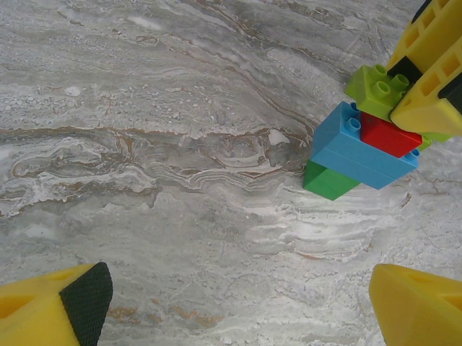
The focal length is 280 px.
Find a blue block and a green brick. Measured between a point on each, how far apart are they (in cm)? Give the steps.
Blue block: pixel (337, 136), depth: about 19.0 cm
Green brick: pixel (323, 182), depth: about 23.7 cm
Offset across the image: about 3.2 cm
Depth offset = 23.7 - 19.0 = 4.7 cm
Straight-line distance = sqrt(offset across the image^2 + depth offset^2) = sqrt(3.2^2 + 4.7^2) = 5.7 cm
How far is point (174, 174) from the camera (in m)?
0.220
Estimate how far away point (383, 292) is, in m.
0.085
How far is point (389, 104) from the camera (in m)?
0.161
